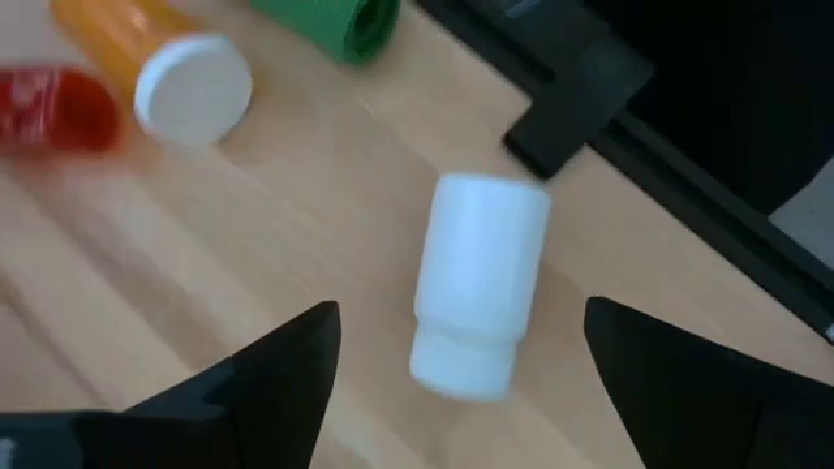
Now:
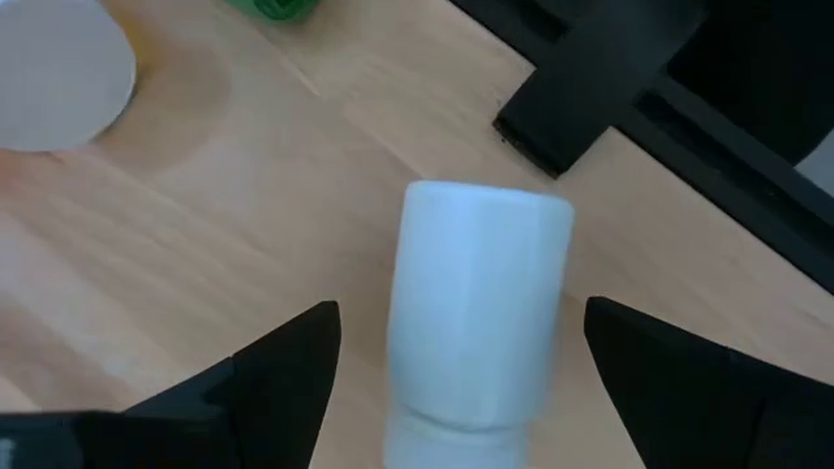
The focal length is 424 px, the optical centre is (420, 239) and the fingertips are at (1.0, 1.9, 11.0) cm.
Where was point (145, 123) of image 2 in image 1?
[252, 130]
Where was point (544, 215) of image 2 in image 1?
[527, 201]
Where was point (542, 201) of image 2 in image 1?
[527, 191]
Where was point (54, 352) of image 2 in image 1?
[174, 296]
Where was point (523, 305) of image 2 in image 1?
[510, 262]
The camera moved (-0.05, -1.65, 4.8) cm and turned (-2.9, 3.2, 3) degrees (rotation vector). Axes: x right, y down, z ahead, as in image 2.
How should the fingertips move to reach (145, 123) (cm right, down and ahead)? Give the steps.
Match in image 1: (252, 130)
Lens distortion: small
Corrected for the turn = (252, 130) rotated by (2.9, -3.2, -3) degrees = (215, 114)
Parallax in x = 215 − 145 = 70 px
Pixels from centre = 215 − 420 = -205 px
Depth = (focal length × move right − pixels from centre × move ahead) ÷ parallax = (424 × (-0.05) − (-205) × 4.8) ÷ 70 = (-21.2 − (-984)) ÷ 70 = 962.8 ÷ 70 = 13.8 cm
Right of the camera ≈ -9.1 cm
Down from the camera ≈ -3.8 cm
From the fingertips = (right, down, depth) − fingertips = (-9.1, -3.8, 13.8) − (1.0, 1.9, 11.0) = (-10.1, -5.7, 2.8) cm
Between the fingers? no
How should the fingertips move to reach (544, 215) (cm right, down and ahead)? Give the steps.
Match in image 1: (527, 201)
Lens distortion: small
Corrected for the turn = (527, 201) rotated by (2.9, -3.2, -3) degrees = (500, 175)
Parallax in x = 500 − 544 = -44 px
Pixels from centre = 500 − 420 = 80 px
Depth = (focal length × move right − pixels from centre × move ahead) ÷ parallax = (424 × (-0.05) − 80 × 4.8) ÷ (-44) = (-21.2 − 384) ÷ (-44) = -405.2 ÷ (-44) = 9.2 cm
Right of the camera = (x − centre x) × depth ÷ focal length = (544 − 420) × 9.2 ÷ 424 = 2.7 cm
Down from the camera = (y − centre y) × depth ÷ focal length = (215 − 239) × 9.2 ÷ 424 = -0.5 cm
From the fingertips = (right, down, depth) − fingertips = (2.7, -0.5, 9.2) − (1.0, 1.9, 11.0) = (1.7, -2.4, -1.8) cm
Between the fingers? no
